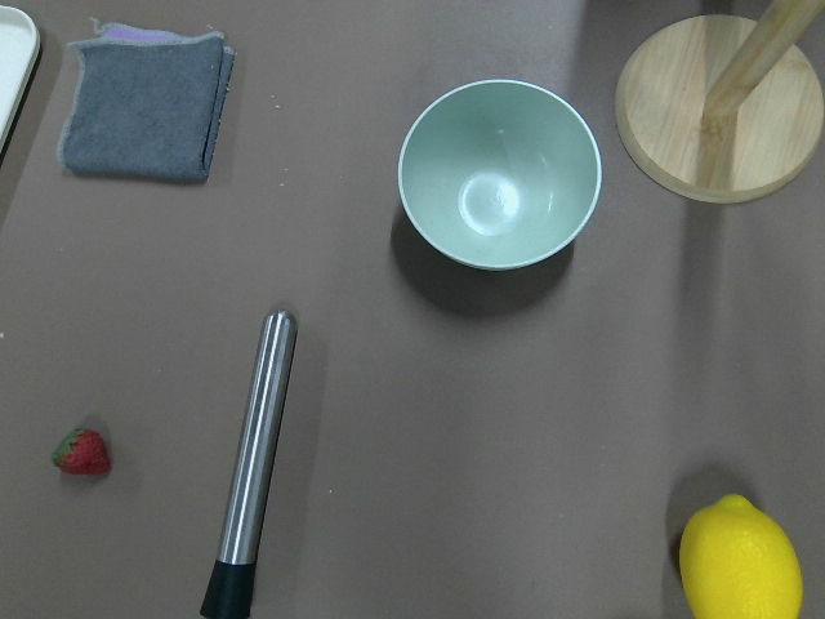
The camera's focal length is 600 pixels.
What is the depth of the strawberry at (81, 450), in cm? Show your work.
Actual size: about 3.1 cm
Opposite edges: (81, 428), (81, 473)
Apparent size = 473 - 428 = 45 px
Depth = focal length * actual size / apparent size = 600 * 3.1 / 45 = 41.3 cm
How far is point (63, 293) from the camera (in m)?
0.46
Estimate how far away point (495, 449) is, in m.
0.41
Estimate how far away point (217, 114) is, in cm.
47.9
